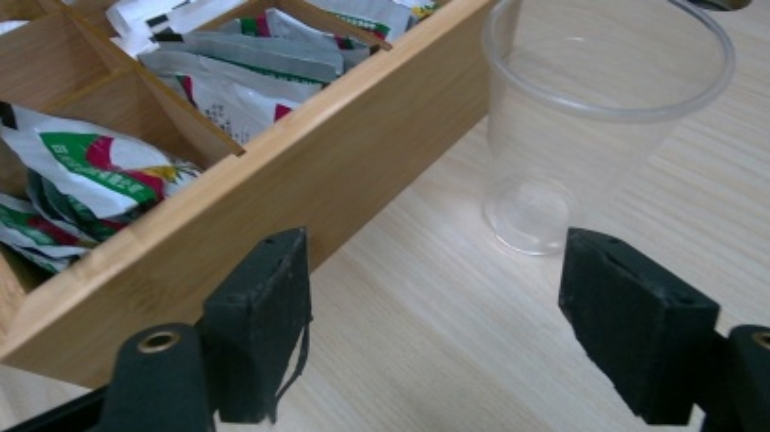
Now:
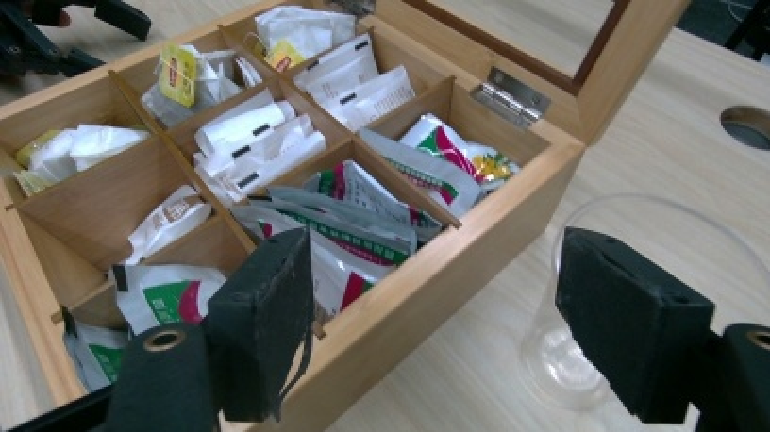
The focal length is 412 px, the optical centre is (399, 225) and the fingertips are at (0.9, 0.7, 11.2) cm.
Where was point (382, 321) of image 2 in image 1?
[307, 138]
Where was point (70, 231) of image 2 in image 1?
out of view
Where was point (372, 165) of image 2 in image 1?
[297, 10]
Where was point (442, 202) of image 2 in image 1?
[373, 35]
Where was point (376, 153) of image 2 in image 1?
[302, 2]
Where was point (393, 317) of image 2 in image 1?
[319, 140]
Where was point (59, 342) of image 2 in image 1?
out of view
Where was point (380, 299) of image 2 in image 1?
[304, 116]
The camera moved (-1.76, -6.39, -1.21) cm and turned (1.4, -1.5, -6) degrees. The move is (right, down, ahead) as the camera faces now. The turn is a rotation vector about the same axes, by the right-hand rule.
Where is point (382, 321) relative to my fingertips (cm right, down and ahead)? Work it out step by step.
Match in image 1: (307, 138)
Lens distortion: small
Without the rotation = (307, 138) rotated by (-1.4, 1.5, 6) degrees = (328, 140)
Disparity in y = 140 - 321 = -181 px
Pixels from centre = 140 - 225 = -85 px
Depth = (focal length * move down - pixels from centre * move ahead) / disparity = (412 * (-6.39) - (-85) * (-1.21)) / (-181) = (-2632.68 - 102.85) / (-181) = -2735.53 / (-181) = 15.1 cm
Right of the camera = (x - centre x) * depth / focal length = (382 - 399) * 15.1 / 412 = -0.6 cm
Down from the camera = (y - centre y) * depth / focal length = (321 - 225) * 15.1 / 412 = 3.5 cm
From the fingertips = (right, down, depth) - fingertips = (-0.6, 3.5, 15.1) - (0.9, 0.7, 11.2) = (-1.5, 2.8, 3.9) cm
Would the fingertips close on that exact spot? no
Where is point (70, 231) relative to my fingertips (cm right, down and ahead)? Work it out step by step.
Match in image 1: out of view, so can't triangulate
Depth by eye: about 20.4 cm
Right of the camera: about -16.5 cm
Down from the camera: about 0.3 cm
From the fingertips = (right, down, depth) - fingertips = (-16.5, 0.3, 20.4) - (0.9, 0.7, 11.2) = (-17.4, -0.4, 9.2) cm
Would the fingertips close on that exact spot? no
